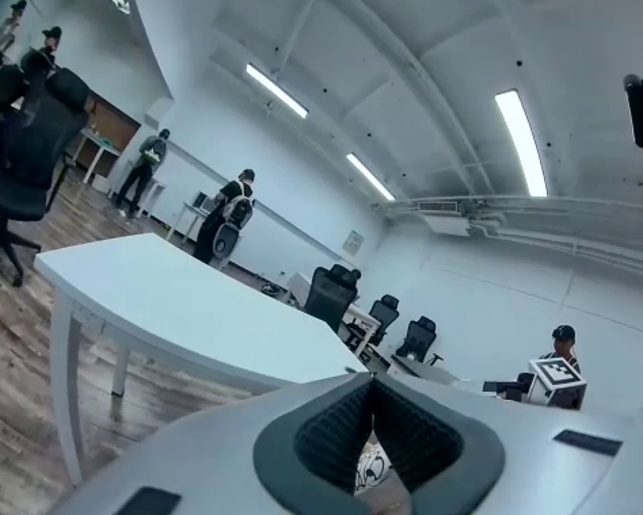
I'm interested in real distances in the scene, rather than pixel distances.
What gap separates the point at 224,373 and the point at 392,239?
5.161m

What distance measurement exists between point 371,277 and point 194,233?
12.951ft

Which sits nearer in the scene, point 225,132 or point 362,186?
point 225,132

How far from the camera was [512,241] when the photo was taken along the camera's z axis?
245.6 cm

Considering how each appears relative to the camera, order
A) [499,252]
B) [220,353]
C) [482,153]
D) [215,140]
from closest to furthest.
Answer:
[220,353] → [482,153] → [499,252] → [215,140]

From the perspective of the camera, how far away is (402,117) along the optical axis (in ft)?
8.680

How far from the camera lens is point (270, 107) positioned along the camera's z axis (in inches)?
144.77

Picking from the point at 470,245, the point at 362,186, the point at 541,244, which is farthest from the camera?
the point at 362,186

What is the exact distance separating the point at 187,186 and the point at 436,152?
4605mm

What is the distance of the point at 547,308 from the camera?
1604mm

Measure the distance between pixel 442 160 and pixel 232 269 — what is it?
4.493 metres

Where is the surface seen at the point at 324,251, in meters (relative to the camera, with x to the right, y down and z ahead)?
(0.077, -0.149, 5.056)

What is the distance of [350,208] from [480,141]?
327.6 cm

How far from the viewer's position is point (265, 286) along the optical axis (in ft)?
12.688

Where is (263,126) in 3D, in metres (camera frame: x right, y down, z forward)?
(-1.312, -2.750, 4.077)

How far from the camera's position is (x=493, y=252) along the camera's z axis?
267.2cm

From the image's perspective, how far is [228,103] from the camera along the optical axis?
3751 millimetres

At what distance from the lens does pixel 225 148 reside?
3.960m

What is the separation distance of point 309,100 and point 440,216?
9.879 ft

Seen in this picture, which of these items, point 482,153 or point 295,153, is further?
point 295,153

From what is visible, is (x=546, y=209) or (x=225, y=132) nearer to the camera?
(x=546, y=209)

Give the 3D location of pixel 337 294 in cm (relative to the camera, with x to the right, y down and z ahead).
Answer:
(14.9, 37.2, 202.8)

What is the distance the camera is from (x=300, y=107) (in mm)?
2888
